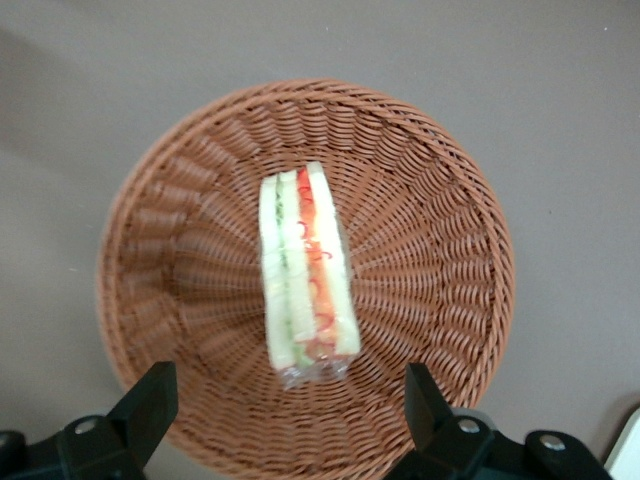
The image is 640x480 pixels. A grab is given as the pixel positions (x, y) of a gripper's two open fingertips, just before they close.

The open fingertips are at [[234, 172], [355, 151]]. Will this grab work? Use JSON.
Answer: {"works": false, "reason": "slips"}

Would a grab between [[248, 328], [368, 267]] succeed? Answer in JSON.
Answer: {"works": true}

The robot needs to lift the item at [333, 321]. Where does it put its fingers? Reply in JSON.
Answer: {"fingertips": [[231, 302], [383, 284]]}

